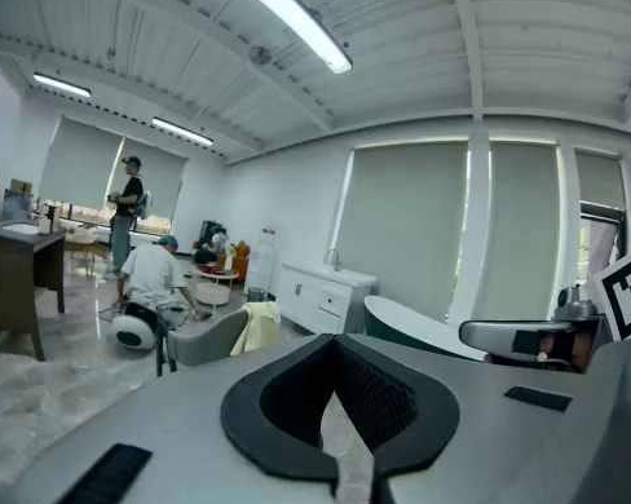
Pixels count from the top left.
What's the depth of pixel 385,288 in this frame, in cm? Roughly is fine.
212
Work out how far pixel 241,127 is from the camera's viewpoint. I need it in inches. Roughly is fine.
124
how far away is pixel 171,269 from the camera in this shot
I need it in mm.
1531
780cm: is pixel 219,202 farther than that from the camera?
nope
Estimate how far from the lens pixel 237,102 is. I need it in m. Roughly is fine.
2.41
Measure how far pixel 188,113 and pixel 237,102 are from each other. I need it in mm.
988
